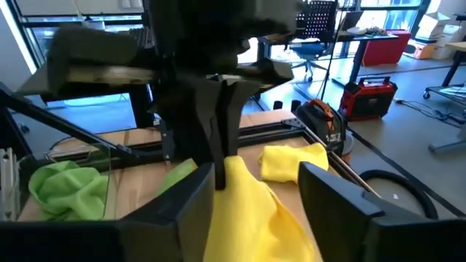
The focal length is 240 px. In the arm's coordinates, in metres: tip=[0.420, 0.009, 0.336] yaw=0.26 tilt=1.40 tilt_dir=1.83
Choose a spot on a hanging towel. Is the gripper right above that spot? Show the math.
Hanging towel: at (250, 214)
Spot straight below the gripper: (254, 249)
Error right in the picture ≈ -0.002 m
Error up in the picture ≈ 0.018 m
Picture right, in the arm's axes = (cos(yaw), sin(yaw)) = (cos(0.26), sin(0.26)) = (0.966, 0.257)
Picture up, in the arm's axes = (-sin(yaw), cos(yaw)) = (-0.257, 0.966)
Move = error right · picture right + error up · picture up = -0.002 · (0.966, 0.257) + 0.018 · (-0.257, 0.966) = (-0.007, 0.017) m
Target = tip + move = (0.420, 0.009) + (-0.007, 0.017) = (0.413, 0.026) m
Length of the move = √((-0.007)² + 0.017²) = 0.018 m
Lined up (within 0.02 m)? 0.018 < 0.02, so yes
